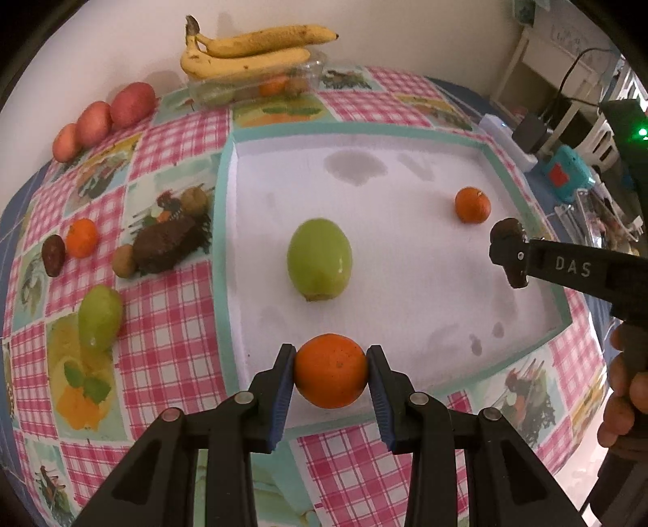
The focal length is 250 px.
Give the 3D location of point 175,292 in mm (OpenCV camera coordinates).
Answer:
(-110, 6, 156)

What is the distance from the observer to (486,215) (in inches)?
7.15

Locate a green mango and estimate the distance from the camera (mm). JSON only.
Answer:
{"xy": [318, 260], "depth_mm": 134}

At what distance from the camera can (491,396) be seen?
0.489 ft

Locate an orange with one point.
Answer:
(82, 238)

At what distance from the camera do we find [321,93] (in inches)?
10.70

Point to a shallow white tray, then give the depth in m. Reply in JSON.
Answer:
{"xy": [405, 170], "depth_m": 0.216}

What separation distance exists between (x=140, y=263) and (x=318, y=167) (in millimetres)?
165

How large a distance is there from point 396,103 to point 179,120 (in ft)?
0.98

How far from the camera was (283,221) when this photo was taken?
0.18m

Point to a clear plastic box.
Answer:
[259,85]

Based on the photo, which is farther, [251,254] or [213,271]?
[251,254]

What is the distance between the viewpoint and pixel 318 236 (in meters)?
0.14

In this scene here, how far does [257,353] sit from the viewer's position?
14.7 cm

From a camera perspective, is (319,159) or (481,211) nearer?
(481,211)

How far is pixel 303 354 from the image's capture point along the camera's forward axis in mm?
109

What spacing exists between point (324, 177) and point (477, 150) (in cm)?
20.3

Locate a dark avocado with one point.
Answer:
(52, 256)

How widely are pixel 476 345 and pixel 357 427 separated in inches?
4.22

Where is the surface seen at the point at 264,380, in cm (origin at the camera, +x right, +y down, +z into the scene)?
(-2.4, 3.6, 8.8)

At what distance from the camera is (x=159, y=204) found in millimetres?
181

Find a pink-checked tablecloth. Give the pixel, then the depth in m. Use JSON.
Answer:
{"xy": [170, 324], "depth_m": 0.147}

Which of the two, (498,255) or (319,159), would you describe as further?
(319,159)
